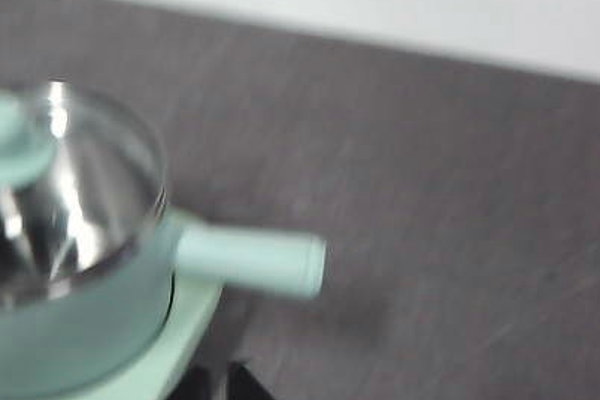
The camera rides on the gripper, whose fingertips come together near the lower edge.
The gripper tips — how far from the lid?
About 251 millimetres
